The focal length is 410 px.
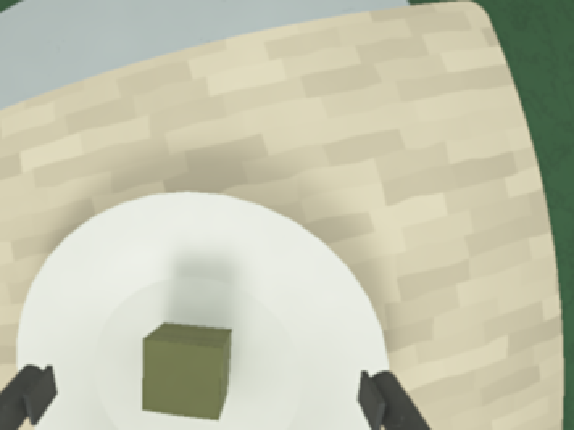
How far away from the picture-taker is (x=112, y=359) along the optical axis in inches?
9.96

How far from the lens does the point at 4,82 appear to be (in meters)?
0.263

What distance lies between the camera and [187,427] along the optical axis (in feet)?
0.828

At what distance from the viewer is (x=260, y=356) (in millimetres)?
256

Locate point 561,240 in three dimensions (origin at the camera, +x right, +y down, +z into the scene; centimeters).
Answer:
(91.2, 9.0, 115.8)

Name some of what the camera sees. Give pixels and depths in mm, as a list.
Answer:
- plate (274, 366): 256 mm
- block (186, 371): 210 mm

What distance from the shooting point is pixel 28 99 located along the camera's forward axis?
263 millimetres

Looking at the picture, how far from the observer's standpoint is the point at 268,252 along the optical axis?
24.7 centimetres

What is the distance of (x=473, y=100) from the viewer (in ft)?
0.888

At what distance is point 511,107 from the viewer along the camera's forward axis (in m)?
0.271

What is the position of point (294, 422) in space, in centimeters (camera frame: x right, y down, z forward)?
(0.8, 14.0, 25.4)
